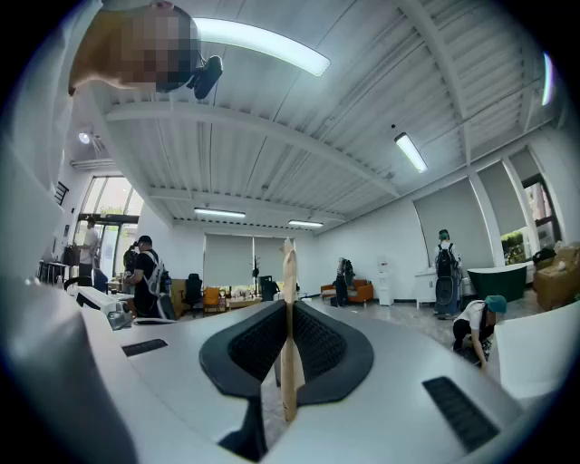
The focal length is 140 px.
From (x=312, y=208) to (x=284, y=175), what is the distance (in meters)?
1.745

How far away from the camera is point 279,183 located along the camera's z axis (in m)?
2.730

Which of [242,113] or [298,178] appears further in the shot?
[298,178]

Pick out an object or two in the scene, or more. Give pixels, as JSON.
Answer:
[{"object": "thin tan toothbrush", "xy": [289, 334]}]

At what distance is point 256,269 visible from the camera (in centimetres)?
445.1

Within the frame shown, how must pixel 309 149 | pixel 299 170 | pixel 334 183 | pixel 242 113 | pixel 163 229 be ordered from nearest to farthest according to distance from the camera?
pixel 242 113 → pixel 309 149 → pixel 299 170 → pixel 334 183 → pixel 163 229

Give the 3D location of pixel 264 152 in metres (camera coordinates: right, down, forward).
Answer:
(-0.407, -1.266, 1.920)

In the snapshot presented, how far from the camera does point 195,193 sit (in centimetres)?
260.6

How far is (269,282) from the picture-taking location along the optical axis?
4476 mm

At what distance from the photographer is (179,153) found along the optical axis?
1613mm

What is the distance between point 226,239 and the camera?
468.5 centimetres

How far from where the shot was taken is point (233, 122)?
119.5cm

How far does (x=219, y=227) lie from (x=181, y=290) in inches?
95.43

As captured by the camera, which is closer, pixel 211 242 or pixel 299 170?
pixel 299 170

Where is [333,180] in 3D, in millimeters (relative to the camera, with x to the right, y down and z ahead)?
(929, -1144, 2743)

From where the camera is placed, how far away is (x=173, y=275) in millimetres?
3514

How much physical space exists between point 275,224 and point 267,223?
28.4cm

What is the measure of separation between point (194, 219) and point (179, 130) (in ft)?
11.333
